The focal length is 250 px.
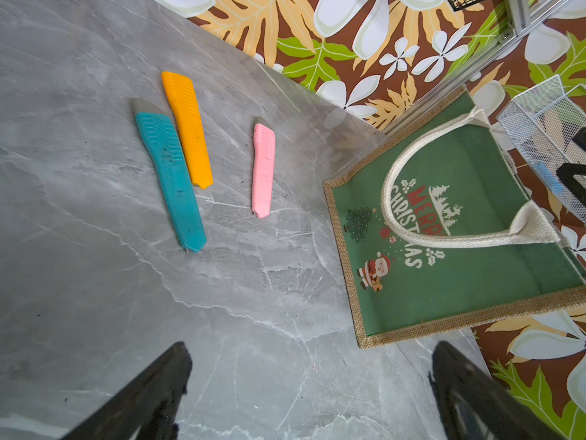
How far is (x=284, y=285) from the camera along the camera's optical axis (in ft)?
0.966

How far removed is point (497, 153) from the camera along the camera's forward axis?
9.45 inches

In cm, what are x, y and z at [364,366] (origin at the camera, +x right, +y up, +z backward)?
(9.5, -18.1, -31.9)

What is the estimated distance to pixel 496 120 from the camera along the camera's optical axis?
0.603 metres

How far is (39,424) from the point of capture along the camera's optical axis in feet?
0.498

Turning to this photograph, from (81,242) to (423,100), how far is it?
0.851 metres

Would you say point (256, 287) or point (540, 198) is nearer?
point (256, 287)

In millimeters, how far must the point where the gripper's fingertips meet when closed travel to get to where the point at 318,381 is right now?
210

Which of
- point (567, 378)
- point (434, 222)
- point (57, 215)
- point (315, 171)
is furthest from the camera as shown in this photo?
point (567, 378)

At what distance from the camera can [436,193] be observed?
0.294 metres

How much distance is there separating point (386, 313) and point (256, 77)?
42.0 centimetres

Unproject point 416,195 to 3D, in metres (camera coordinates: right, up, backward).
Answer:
(0.164, 0.030, -0.312)

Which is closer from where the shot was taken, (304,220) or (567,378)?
(304,220)

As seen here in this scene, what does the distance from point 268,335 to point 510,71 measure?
32.15 inches

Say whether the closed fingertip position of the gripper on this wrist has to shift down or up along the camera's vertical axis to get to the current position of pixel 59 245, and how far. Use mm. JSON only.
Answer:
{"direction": "up", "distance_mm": 33}

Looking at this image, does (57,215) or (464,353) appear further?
(464,353)

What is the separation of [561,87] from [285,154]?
0.603 meters

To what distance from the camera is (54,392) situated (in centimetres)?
16.0

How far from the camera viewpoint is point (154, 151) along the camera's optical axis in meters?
0.251

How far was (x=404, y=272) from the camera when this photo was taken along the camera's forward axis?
1.002ft

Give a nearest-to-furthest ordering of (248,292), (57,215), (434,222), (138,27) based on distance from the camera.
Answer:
1. (57,215)
2. (248,292)
3. (434,222)
4. (138,27)

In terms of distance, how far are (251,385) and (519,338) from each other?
2.211ft

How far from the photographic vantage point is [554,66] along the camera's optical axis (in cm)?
52.2

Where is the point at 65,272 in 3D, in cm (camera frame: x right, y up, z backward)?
(-15.9, -3.5, -18.5)

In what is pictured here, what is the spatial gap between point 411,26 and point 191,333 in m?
0.665

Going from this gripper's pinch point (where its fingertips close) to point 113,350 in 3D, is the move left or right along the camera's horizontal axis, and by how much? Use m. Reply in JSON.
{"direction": "left", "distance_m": 0.132}

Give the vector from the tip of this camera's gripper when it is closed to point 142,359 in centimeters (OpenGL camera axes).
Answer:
(-11.7, -4.6, -9.4)
